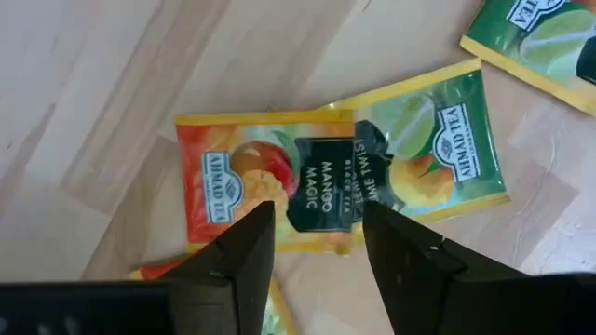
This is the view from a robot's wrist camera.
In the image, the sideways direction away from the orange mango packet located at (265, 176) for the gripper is right.
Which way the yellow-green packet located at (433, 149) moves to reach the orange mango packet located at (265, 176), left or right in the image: left.
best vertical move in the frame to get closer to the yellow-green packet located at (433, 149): up
